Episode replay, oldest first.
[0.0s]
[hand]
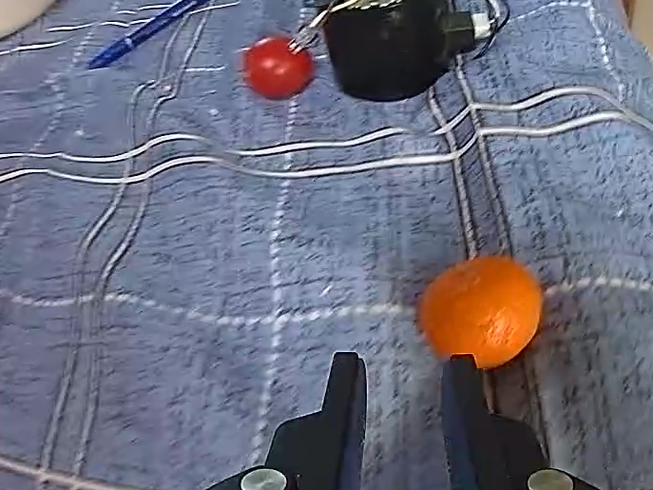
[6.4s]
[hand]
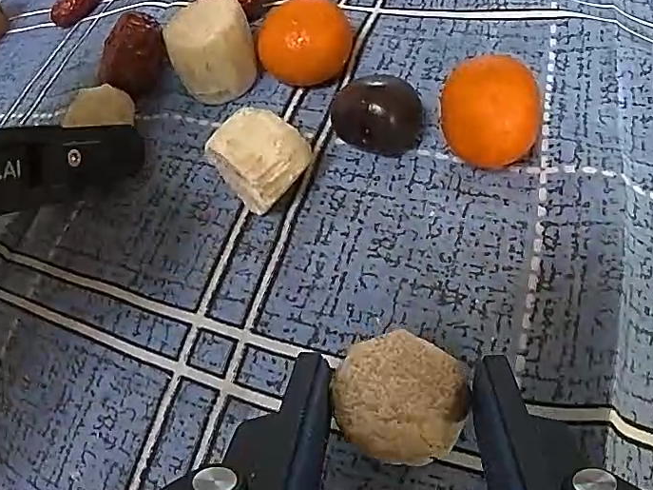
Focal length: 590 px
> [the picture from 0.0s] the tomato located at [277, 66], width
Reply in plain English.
Around 0.035 m across.
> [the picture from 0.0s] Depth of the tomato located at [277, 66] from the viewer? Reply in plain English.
It's roughly 0.260 m from the lens.
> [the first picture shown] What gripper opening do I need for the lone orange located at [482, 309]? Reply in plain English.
Probably around 0.037 m.
